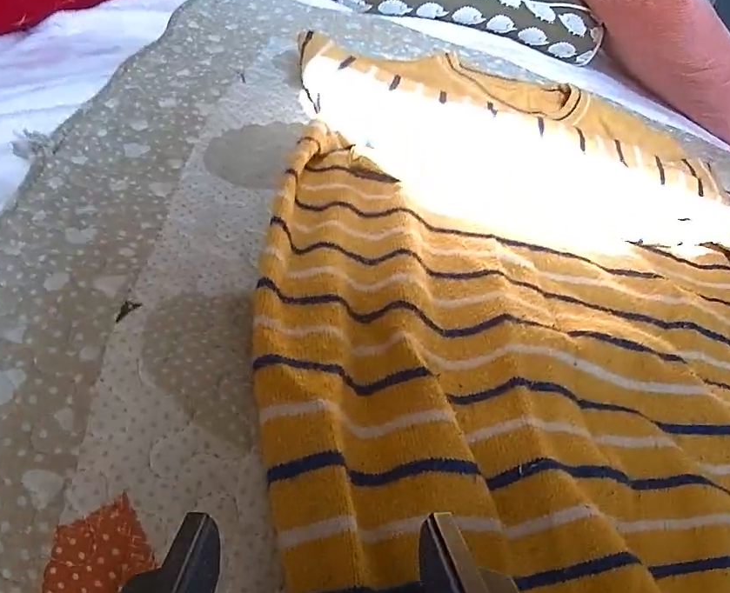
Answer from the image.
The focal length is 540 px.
lens-to-point [398, 69] distance: 17.9 in.
farther of point [237, 556] and point [613, 47]: Point [613, 47].
deeper of point [335, 325] and point [555, 95]: Point [555, 95].
distance from camera to point [119, 262]: 9.0 in.
point [129, 270] z distance from camera: 8.9 in.
